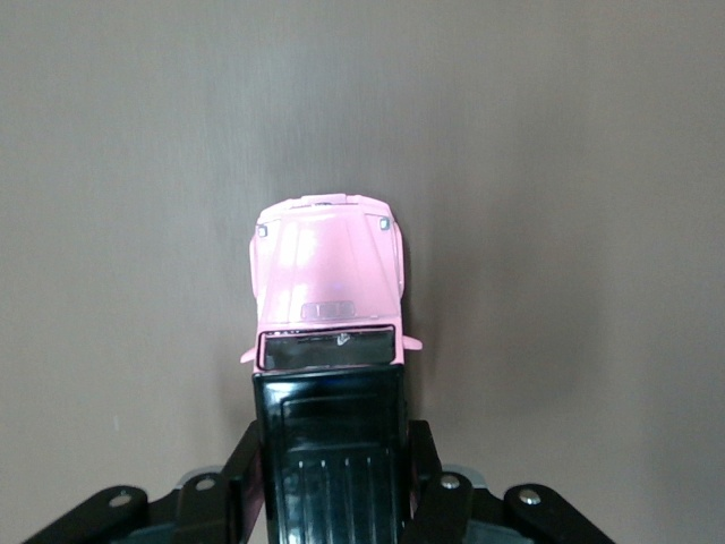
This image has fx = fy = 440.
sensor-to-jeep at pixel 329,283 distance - 5.3 in.
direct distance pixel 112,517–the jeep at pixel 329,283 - 3.1 in.
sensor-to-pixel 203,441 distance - 6.8 in.
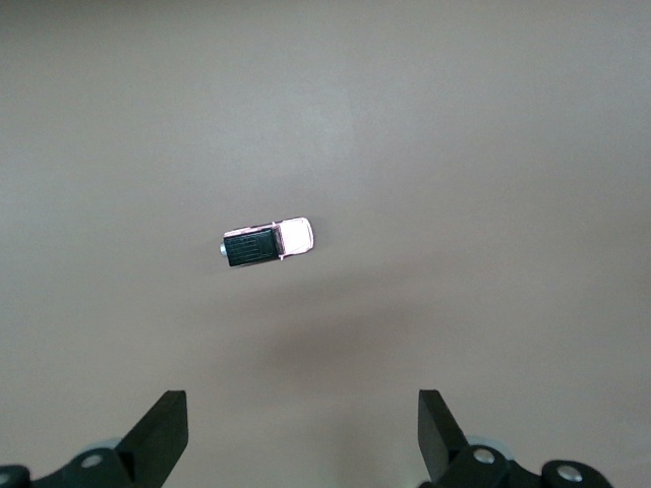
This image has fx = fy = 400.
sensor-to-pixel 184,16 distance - 21.5 in.
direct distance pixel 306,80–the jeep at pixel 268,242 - 9.4 in.
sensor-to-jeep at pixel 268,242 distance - 21.9 in.
